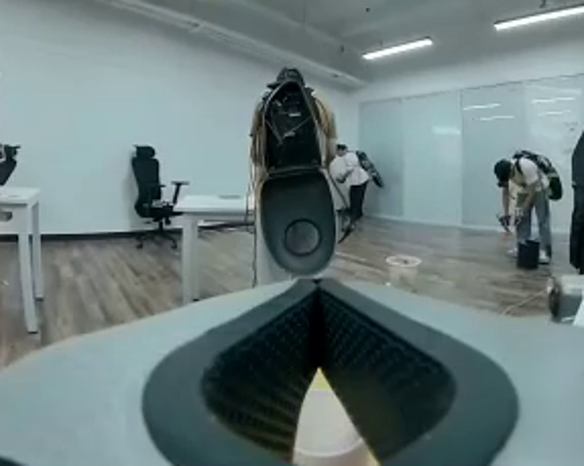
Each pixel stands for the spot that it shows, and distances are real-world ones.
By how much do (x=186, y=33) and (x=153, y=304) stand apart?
10.305 ft

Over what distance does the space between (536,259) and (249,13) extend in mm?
4727

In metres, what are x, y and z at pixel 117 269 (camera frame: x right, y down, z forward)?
(-1.472, 0.372, 2.510)

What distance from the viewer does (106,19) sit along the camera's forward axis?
8.523ft

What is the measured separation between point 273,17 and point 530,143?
410.6cm

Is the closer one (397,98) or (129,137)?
(129,137)

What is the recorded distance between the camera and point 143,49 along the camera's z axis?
296.2 centimetres

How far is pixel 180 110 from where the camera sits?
3477 mm

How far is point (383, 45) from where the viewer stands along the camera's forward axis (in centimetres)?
440.1

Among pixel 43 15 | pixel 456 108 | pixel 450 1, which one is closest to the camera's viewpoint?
pixel 43 15

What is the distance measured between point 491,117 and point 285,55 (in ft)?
10.854

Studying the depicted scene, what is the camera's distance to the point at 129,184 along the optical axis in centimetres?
342.5

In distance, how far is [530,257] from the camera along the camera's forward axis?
299.0cm

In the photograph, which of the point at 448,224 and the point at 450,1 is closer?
the point at 450,1

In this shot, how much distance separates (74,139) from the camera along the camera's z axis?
2.918 m

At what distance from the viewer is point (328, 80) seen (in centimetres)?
465.1

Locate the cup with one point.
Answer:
[326, 454]

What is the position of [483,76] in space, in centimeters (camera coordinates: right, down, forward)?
(302.6, -226.6, 383.9)
